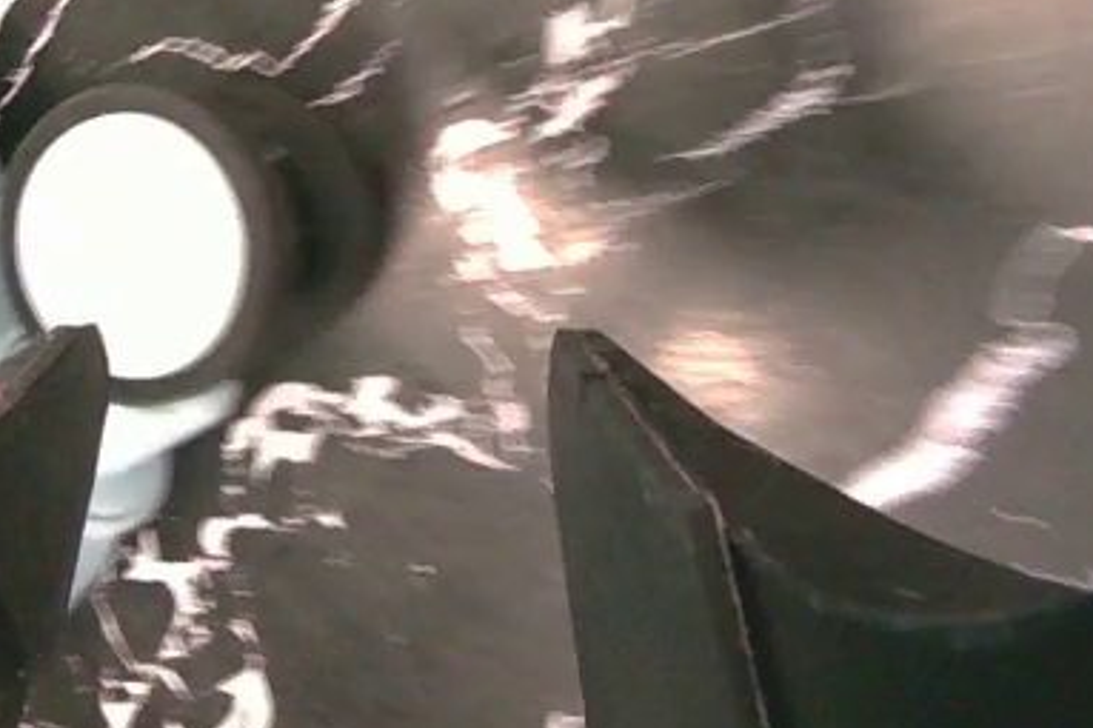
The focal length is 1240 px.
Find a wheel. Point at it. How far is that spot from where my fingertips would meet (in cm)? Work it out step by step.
Where the fingertips would meet: at (316, 356), depth ≈ 14.9 cm
Wheel: at (189, 226), depth ≈ 19.9 cm
Ahead = object depth - fingertip depth = 19.9 - 14.9 = 5.0 cm
Right of the fingertips ≈ -2.3 cm
Down from the fingertips ≈ -1.5 cm
Distance = sqrt(ahead^2 + right^2 + down^2) = sqrt(5.0^2 + (-2.3)^2 + (-1.5)^2) = 5.7 cm
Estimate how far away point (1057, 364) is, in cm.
21.3
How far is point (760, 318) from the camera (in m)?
0.23
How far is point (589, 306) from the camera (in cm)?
23.8
